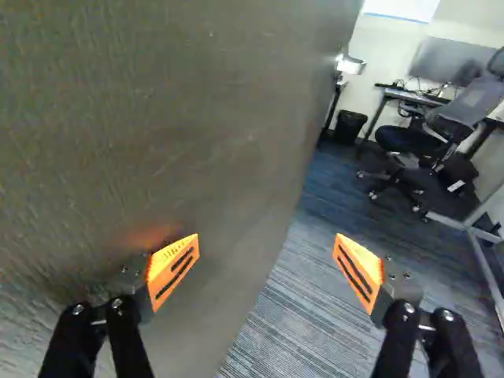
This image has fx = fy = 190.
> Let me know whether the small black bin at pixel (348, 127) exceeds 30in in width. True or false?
false
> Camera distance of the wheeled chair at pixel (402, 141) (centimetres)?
Approximately 150.4cm.
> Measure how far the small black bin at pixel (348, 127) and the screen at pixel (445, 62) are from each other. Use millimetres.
1076mm
